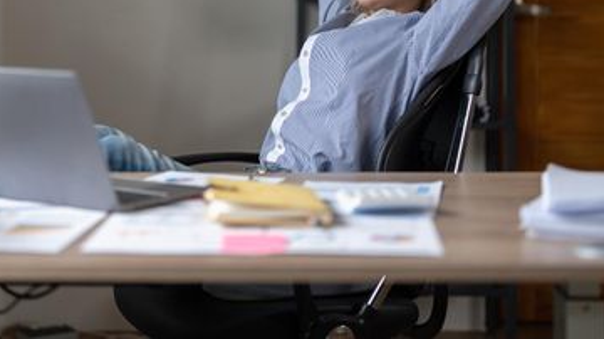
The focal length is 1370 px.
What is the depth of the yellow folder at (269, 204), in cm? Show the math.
Opposite edges: (206, 201), (326, 202)
Actual size ≈ 14.6 cm
Size in the image = √((326 − 206)² + (202 − 201)²) = 120 px
Distance = focal length × actual size / size in the image = 1370 × 14.6 / 120 = 166.7 cm
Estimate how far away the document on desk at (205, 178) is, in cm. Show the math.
Opposite edges: (145, 177), (278, 182)
Actual size ≈ 20.1 cm
Size in the image = √((278 − 145)² + (182 − 177)²) = 133 px
Distance = focal length × actual size / size in the image = 1370 × 20.1 / 133 = 207.0 cm
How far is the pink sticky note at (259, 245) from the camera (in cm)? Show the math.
Opposite edges: (221, 244), (288, 244)
Actual size ≈ 7.6 cm
Size in the image = 288 − 221 = 67 px
Distance = focal length × actual size / size in the image = 1370 × 7.6 / 67 = 155.4 cm
